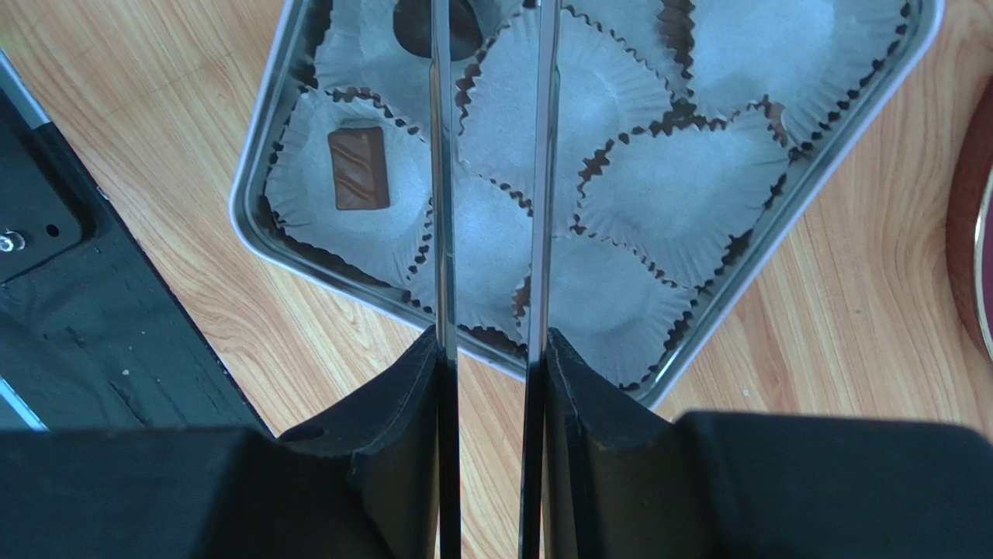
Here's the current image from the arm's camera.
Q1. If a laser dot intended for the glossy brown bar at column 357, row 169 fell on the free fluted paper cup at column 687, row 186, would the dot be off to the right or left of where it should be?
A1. Right

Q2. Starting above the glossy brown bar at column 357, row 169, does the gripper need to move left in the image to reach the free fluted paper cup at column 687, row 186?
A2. No

